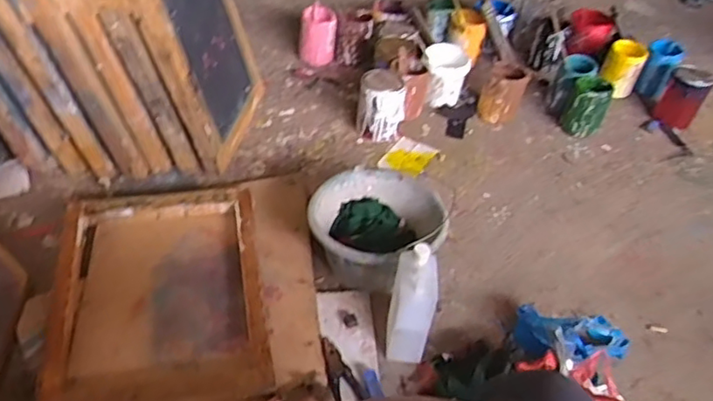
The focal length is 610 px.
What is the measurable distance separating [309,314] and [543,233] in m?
0.550

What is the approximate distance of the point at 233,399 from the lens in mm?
920

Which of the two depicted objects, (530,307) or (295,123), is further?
(295,123)

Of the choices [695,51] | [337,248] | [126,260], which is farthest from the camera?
[695,51]

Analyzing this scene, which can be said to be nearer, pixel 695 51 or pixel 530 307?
pixel 530 307

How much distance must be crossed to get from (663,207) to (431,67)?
630 millimetres

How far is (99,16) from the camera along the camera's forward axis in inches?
42.36

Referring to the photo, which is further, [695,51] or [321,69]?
[695,51]

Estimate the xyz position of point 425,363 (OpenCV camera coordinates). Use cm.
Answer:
(11.8, 27.8, 103.7)

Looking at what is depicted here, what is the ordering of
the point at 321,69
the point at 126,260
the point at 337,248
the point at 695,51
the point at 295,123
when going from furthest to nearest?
the point at 695,51
the point at 321,69
the point at 295,123
the point at 126,260
the point at 337,248

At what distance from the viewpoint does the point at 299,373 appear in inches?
38.56

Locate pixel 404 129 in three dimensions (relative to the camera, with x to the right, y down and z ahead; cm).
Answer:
(12.0, -17.6, 153.6)

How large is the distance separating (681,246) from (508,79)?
53.1cm

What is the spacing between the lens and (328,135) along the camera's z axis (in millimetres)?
1475

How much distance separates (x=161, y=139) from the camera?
1273 millimetres

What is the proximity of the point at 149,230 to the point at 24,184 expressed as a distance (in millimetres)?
316

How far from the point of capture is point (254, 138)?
145.2cm

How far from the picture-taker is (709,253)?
1308 mm

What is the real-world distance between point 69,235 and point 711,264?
1273mm

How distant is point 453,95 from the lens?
1.565 meters

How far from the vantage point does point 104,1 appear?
3.458 feet

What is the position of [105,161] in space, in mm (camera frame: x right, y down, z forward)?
(-525, -82, 1265)

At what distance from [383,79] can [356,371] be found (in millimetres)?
688
